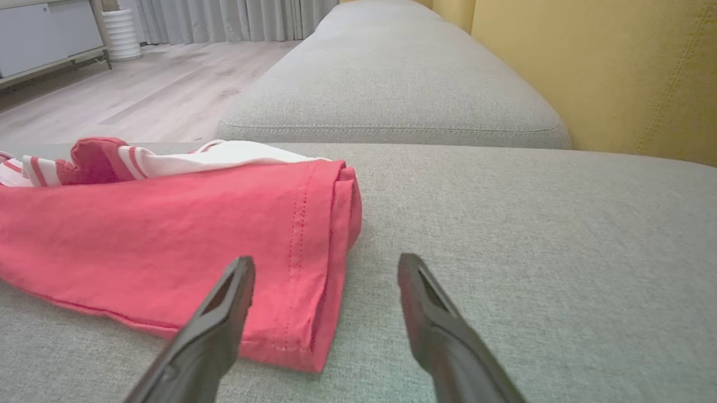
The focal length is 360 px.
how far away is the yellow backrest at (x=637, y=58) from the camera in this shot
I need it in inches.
19.3 in or so.
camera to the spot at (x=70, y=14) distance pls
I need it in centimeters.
The spot at (x=70, y=14) sits about 218.6 cm away.
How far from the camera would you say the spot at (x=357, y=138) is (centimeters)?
Looks like 53.4 cm.
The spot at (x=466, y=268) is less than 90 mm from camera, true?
No
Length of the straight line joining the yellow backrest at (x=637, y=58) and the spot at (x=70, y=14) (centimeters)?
Somewhere around 298.0 cm.
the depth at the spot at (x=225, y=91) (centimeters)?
Roughly 197.7 cm.
